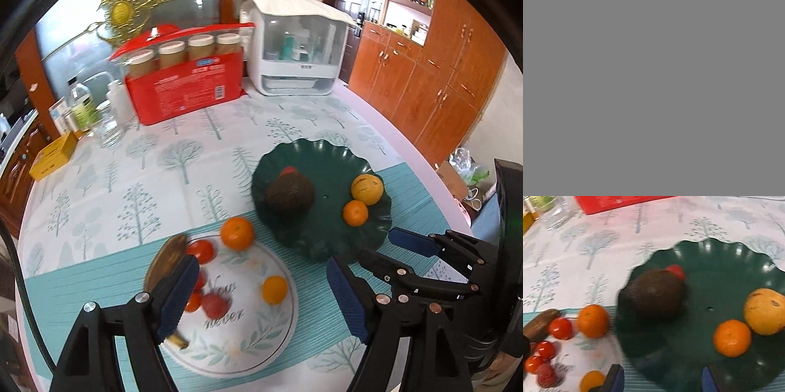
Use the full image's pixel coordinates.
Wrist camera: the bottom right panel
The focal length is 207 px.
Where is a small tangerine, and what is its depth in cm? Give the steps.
Location: (732, 337)
Opposite edges: (726, 357), (738, 320)
Apparent size = √((738 - 726)² + (357 - 320)²) = 39 px
True size ≈ 4.0 cm
Depth = focal length × true size / apparent size = 207 × 4.0 / 39 = 21.2 cm
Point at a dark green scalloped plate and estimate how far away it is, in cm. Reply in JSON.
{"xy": [730, 259], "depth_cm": 29.3}
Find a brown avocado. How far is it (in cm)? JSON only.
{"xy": [655, 294], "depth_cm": 23.1}
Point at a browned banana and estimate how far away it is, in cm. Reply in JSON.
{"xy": [540, 321], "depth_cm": 27.2}
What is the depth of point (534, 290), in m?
0.357
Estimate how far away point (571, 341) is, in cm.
27.6
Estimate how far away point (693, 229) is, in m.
0.372
